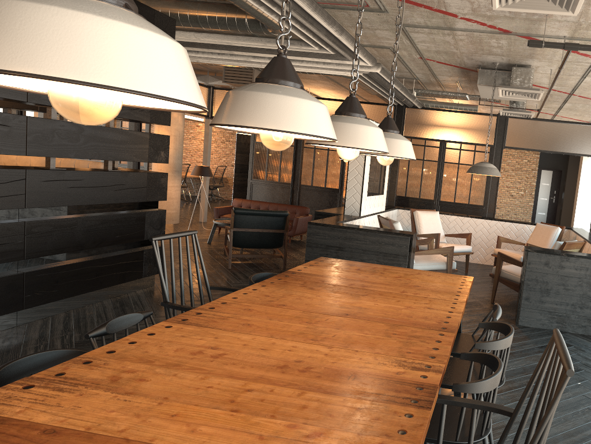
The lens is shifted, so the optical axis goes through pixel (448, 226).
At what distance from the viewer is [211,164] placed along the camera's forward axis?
1486 cm

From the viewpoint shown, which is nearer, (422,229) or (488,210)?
(422,229)

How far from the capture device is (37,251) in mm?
3690

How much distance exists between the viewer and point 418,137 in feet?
30.2

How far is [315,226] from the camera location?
5258 mm

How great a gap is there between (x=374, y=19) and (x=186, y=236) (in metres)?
3.59

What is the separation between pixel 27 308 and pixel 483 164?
4.99 meters

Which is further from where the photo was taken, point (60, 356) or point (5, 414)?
point (60, 356)

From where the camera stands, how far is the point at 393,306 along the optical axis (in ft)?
8.19

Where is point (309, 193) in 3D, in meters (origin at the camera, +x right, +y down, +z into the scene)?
(-3.08, -0.73, 10.70)

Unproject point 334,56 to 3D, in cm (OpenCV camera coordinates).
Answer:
(-134, -200, 565)

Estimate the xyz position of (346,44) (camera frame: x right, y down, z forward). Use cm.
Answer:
(-104, -186, 490)

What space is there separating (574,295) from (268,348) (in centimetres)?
380

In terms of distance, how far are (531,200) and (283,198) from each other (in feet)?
22.4

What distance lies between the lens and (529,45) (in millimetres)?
4399

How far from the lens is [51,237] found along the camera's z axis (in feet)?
12.4

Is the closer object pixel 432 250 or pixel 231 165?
pixel 432 250

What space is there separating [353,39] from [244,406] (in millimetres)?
4355

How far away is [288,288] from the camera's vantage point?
8.59 ft

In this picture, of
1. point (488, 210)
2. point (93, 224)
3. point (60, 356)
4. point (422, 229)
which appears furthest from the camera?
point (488, 210)

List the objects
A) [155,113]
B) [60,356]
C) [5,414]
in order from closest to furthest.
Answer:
[5,414]
[60,356]
[155,113]

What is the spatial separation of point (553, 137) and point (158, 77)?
870 centimetres

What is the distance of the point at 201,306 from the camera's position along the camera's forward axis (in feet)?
7.06
